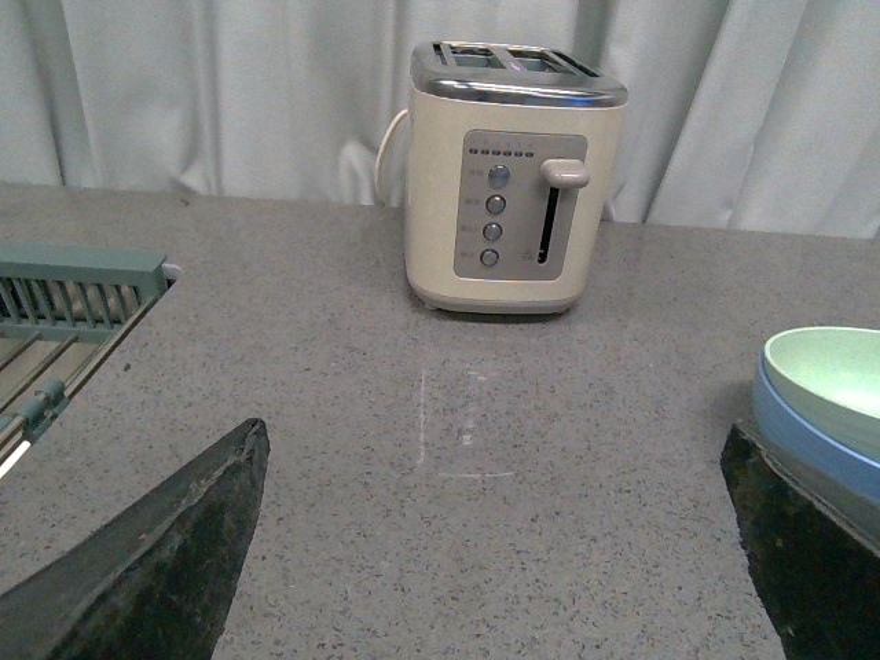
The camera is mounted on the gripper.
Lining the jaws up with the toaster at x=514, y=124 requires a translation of 4.2 centimeters to the right and 0.6 centimeters up.
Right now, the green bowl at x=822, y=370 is 37.5 centimeters from the gripper tips.
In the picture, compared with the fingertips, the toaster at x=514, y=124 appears higher.
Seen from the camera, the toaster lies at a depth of 37.5 centimeters.
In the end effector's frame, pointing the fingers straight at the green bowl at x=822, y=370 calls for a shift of 25.6 centimeters to the right and 14.1 centimeters down.
